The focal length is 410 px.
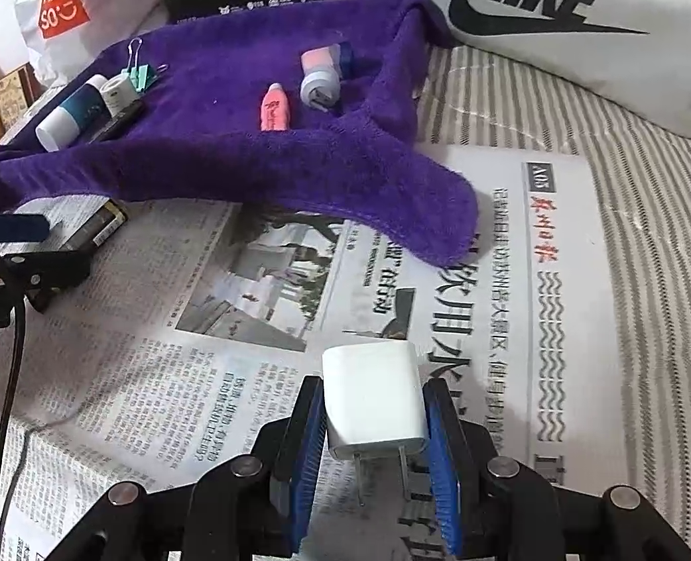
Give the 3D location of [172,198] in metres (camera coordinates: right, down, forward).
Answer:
(-0.097, -0.046, 0.212)

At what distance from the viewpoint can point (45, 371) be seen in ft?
0.52

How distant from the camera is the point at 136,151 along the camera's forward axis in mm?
188

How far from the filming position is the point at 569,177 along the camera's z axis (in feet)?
0.55

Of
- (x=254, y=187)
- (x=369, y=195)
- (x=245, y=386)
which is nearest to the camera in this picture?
(x=245, y=386)

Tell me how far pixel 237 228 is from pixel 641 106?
0.864ft

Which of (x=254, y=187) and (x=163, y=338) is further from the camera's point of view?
(x=254, y=187)

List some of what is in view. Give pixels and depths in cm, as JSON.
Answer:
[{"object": "charger", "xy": [373, 399], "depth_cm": 10.4}]

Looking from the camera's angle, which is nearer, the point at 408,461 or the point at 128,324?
the point at 408,461

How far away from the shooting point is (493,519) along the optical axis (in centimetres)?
6.5

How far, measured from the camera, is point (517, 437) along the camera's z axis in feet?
0.38

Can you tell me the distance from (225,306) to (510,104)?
0.673 ft

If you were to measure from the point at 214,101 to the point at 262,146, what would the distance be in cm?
13.4

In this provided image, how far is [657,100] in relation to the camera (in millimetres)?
188

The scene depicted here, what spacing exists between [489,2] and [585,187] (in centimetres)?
16.2

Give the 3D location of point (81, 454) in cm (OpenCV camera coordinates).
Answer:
(-10.7, 6.8, 12.7)

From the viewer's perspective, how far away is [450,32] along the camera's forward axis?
269mm

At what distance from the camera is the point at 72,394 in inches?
5.88
